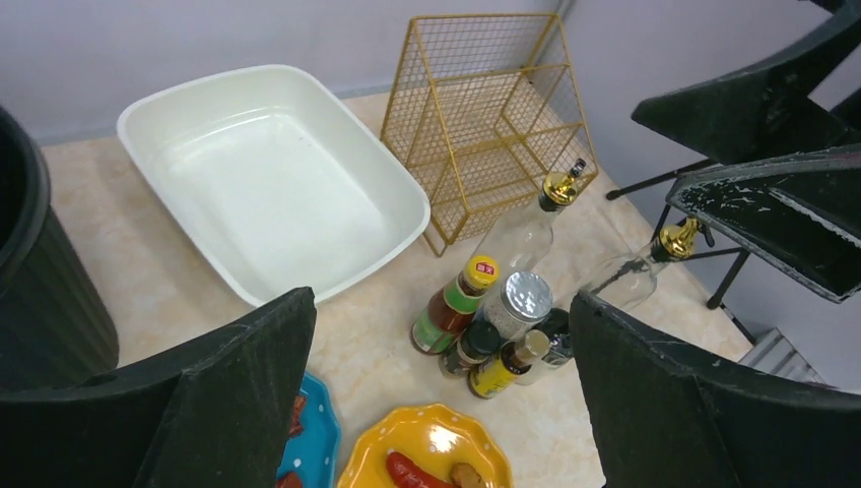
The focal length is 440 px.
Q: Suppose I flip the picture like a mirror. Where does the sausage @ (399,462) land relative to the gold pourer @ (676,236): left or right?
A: right
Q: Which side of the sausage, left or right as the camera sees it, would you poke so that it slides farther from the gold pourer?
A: right
